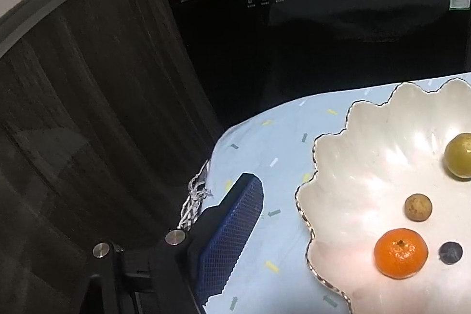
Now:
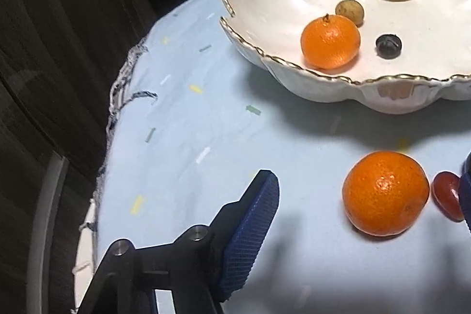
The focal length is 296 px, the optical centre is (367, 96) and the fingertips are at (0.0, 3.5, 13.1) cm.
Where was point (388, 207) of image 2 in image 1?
out of view
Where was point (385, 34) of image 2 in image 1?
[449, 241]
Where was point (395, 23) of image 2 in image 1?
[460, 216]
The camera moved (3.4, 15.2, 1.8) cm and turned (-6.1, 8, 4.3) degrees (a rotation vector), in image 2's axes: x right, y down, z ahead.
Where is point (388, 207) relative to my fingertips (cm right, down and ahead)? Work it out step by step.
Same point in image 1: out of view, so can't triangulate
Depth by eye ~ 12.7 cm
Right of the camera ~ 0.9 cm
Down from the camera ~ 5.0 cm
From the fingertips = (right, down, depth) - fingertips = (0.9, 5.0, 12.7) - (0.0, 3.5, 13.1) = (0.9, 1.5, -0.4) cm
Would the fingertips close on that exact spot? maybe
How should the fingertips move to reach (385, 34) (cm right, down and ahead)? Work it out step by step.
Same point in image 1: (449, 241)
Lens distortion: too large to triangulate
Depth by eye ~ 23.9 cm
Right of the camera = (x - centre x) * depth / focal length = (385 - 367) * 23.9 / 296 = 1.5 cm
Down from the camera = (y - centre y) * depth / focal length = (34 - 96) * 23.9 / 296 = -5.0 cm
From the fingertips = (right, down, depth) - fingertips = (1.5, -5.0, 23.9) - (0.0, 3.5, 13.1) = (1.5, -8.5, 10.8) cm
Would the fingertips close on that exact spot? no
